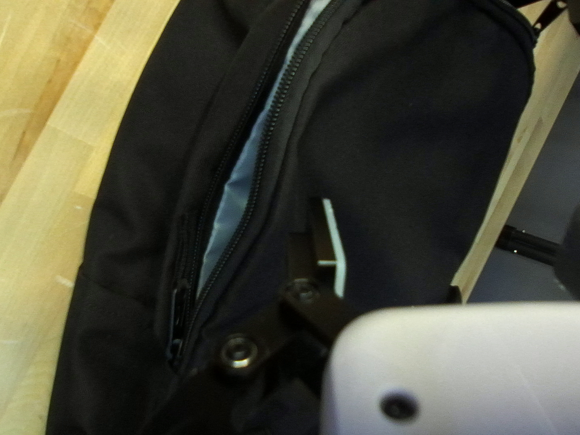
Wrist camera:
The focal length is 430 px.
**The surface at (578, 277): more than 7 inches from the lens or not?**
no

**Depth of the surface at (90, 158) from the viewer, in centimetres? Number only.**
23.9

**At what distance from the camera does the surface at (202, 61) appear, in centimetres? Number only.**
24.5

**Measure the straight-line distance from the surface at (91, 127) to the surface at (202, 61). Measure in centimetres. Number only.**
7.3

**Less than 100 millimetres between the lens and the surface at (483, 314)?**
yes

